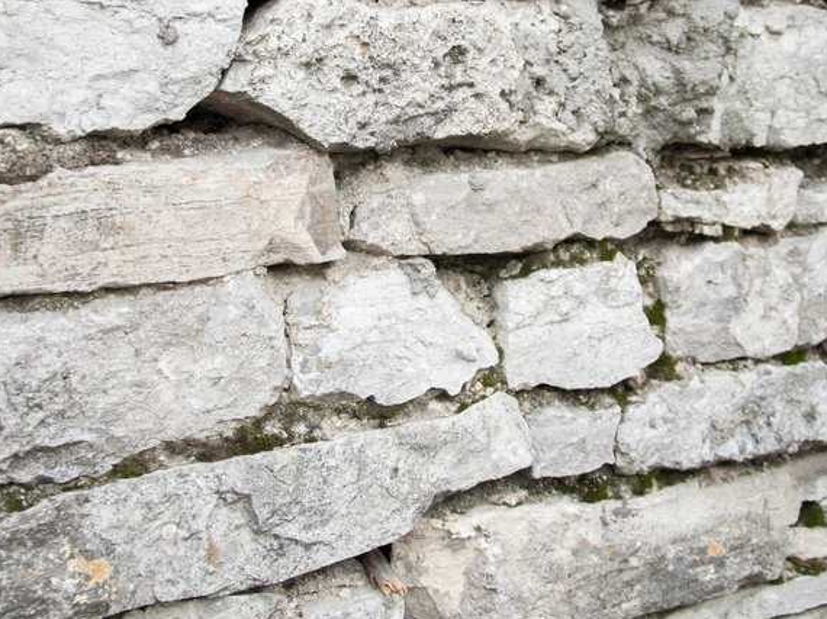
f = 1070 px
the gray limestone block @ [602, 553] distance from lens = 101.8 centimeters.
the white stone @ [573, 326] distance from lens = 102.8 centimeters.
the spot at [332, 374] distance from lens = 92.6 centimeters.
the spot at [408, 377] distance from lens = 95.5 centimeters.
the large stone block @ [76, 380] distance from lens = 83.6 centimeters.
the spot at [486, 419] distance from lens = 97.7 centimeters.
